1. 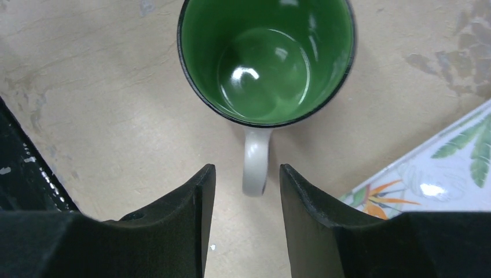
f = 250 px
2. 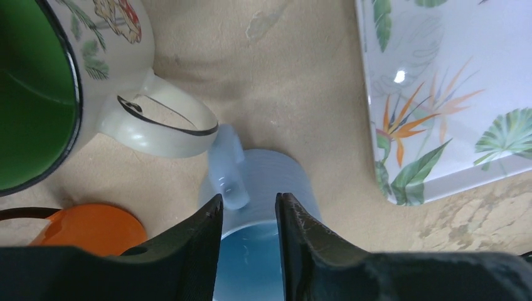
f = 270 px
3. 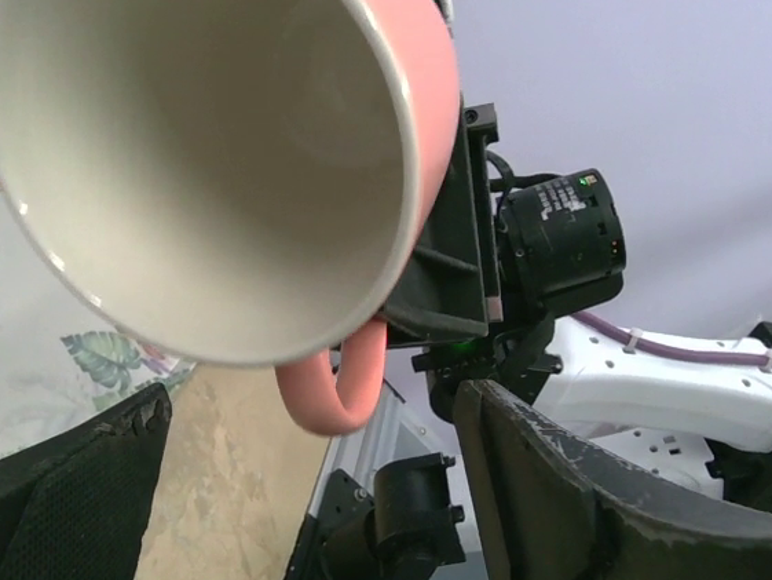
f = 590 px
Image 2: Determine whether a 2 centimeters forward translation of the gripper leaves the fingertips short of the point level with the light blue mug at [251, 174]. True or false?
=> True
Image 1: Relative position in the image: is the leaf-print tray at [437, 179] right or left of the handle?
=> Right
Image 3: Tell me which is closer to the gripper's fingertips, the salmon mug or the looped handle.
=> The looped handle
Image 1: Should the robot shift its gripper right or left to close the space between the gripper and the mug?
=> Right
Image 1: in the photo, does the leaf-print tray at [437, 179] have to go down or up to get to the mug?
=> Up
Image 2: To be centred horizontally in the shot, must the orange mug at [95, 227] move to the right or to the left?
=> Right
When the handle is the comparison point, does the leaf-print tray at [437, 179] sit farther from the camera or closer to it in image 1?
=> Farther
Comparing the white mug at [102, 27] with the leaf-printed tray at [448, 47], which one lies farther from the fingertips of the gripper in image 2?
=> The leaf-printed tray
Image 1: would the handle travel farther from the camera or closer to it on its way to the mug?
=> Farther
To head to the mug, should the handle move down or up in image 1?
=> Up
